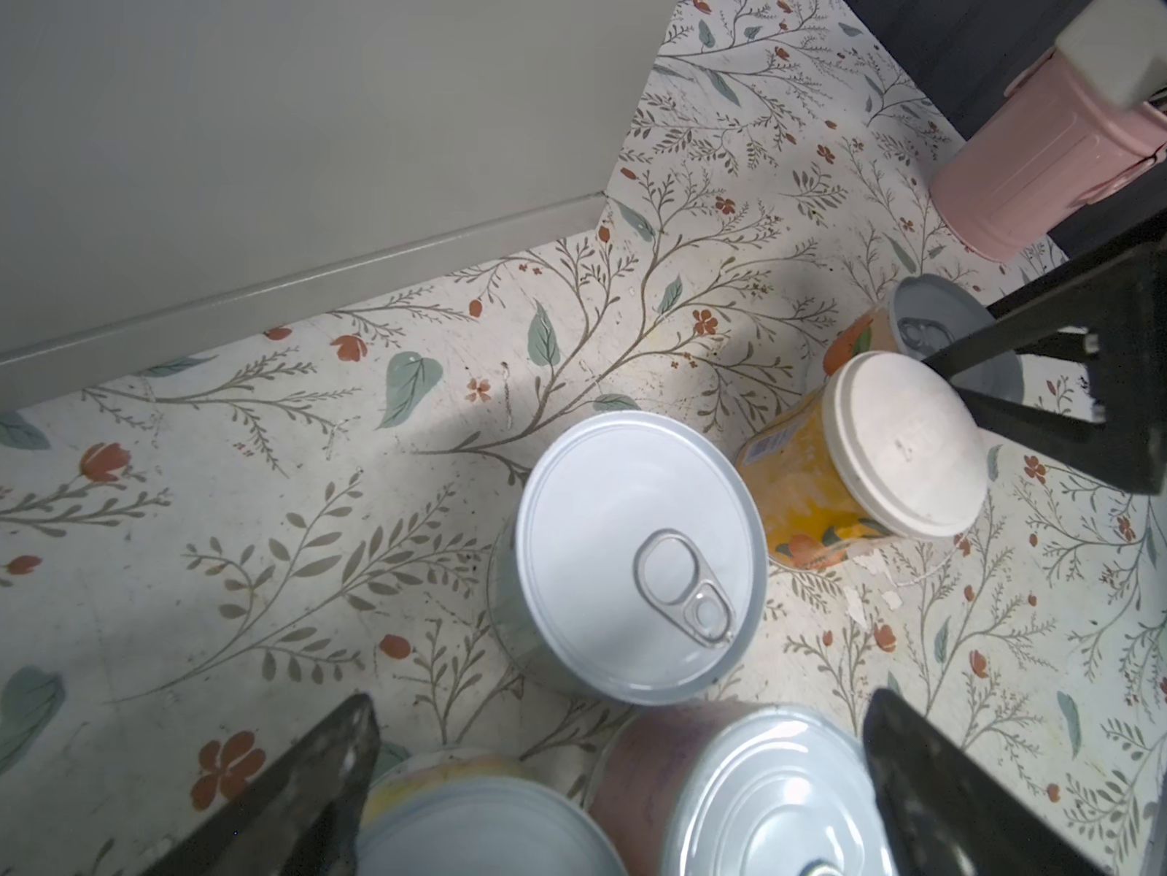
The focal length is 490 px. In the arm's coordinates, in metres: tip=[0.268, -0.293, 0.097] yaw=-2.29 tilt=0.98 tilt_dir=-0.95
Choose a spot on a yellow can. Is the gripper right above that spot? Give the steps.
Yellow can: at (478, 827)
Spot straight below the gripper: (530, 715)
Gap right in the picture: about -0.020 m
Gap up in the picture: about -0.018 m
Picture right, in the arm's axes = (cos(yaw), sin(yaw)) = (cos(-2.29), sin(-2.29)) = (-0.659, -0.752)
Picture up, in the arm's axes = (-sin(yaw), cos(yaw)) = (0.752, -0.659)
Move = gap right * picture right + gap up * picture up = -0.020 * (-0.659, -0.752) + (-0.018) * (0.752, -0.659) = (0.000, 0.027) m
New position = tip + move = (0.268, -0.293) + (0.000, 0.027) = (0.268, -0.266) m
Distance to move = sqrt(0.000^2 + 0.027^2) = 0.027 m
Lined up (within 0.02 m)? 0.027 >= 0.02, so no
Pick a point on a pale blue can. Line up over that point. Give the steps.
Pale blue can: at (638, 561)
Spot straight below the gripper: (530, 715)
Gap right in the picture: about 0.016 m
Gap up in the picture: about 0.035 m
Picture right, in the arm's axes = (cos(yaw), sin(yaw)) = (cos(-2.29), sin(-2.29)) = (-0.659, -0.752)
Picture up, in the arm's axes = (-sin(yaw), cos(yaw)) = (0.752, -0.659)
Move = gap right * picture right + gap up * picture up = 0.016 * (-0.659, -0.752) + 0.035 * (0.752, -0.659) = (0.016, -0.035) m
New position = tip + move = (0.268, -0.293) + (0.016, -0.035) = (0.284, -0.328) m
Distance to move = sqrt(0.016^2 + (-0.035)^2) = 0.038 m
Lined up already (within 0.02 m)? 0.038 >= 0.02, so no
